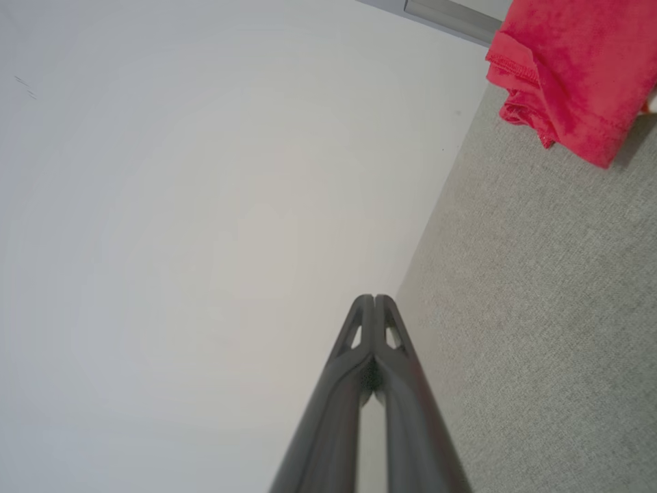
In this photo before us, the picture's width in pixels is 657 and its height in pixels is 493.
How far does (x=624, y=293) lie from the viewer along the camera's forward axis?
13.6cm

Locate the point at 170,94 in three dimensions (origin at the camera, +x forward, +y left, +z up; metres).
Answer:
(0.546, 0.240, 0.234)

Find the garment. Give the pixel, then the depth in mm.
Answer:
[584,61], 162 mm

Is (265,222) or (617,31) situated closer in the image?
(617,31)

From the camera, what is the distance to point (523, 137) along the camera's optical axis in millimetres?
236

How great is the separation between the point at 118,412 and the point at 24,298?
0.33 metres

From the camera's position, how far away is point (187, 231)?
66.3 centimetres

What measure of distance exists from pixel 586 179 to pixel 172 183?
2.009ft

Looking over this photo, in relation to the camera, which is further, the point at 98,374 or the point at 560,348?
the point at 98,374

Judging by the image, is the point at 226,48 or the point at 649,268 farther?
the point at 226,48

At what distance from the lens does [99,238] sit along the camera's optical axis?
0.65 metres

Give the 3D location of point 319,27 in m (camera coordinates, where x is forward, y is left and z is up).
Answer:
(0.500, 0.013, 0.325)

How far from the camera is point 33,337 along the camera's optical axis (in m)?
0.72

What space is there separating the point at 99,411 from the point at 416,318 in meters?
0.81

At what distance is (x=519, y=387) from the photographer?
19.0cm

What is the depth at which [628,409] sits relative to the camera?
0.12 metres

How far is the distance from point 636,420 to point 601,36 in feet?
0.60

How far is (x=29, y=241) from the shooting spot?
62.3 cm
